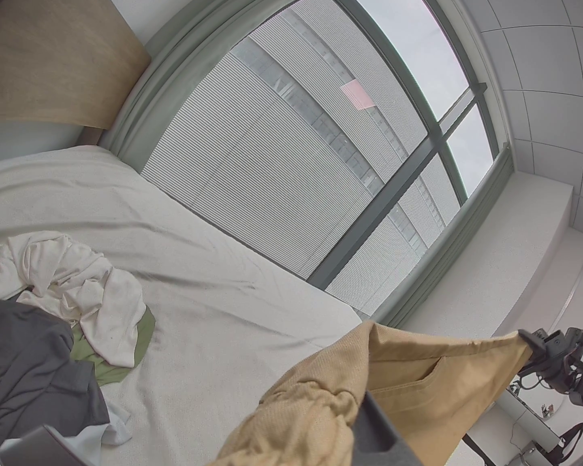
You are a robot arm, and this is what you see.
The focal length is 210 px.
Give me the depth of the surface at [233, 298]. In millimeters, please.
619 millimeters
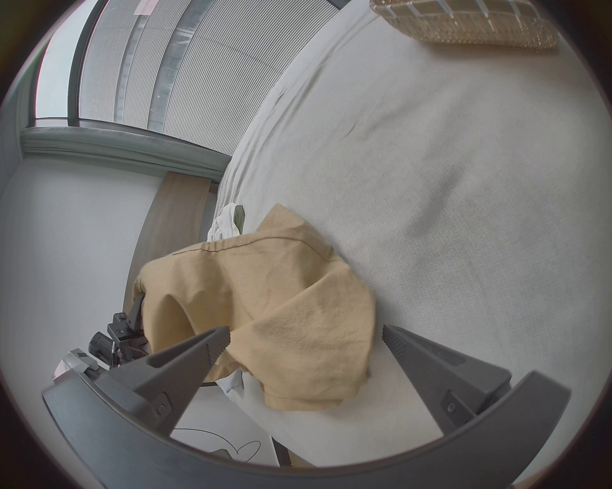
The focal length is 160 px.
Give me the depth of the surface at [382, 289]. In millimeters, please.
129 millimeters
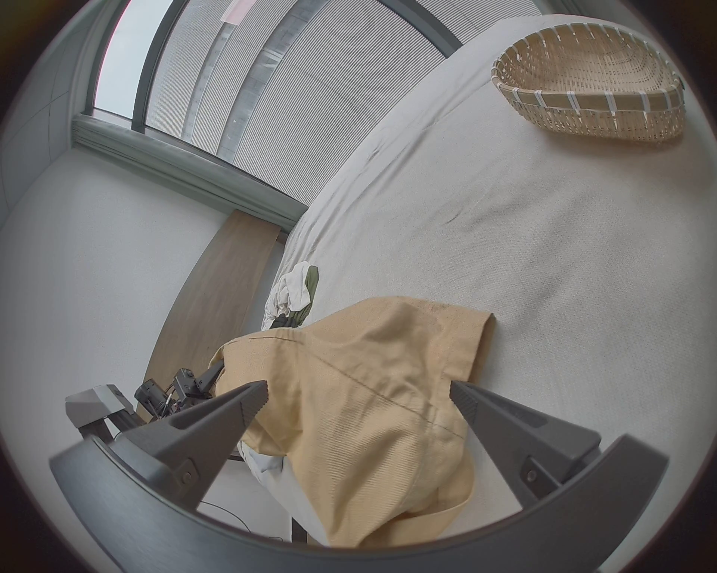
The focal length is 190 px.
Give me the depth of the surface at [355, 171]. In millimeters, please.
692 millimeters
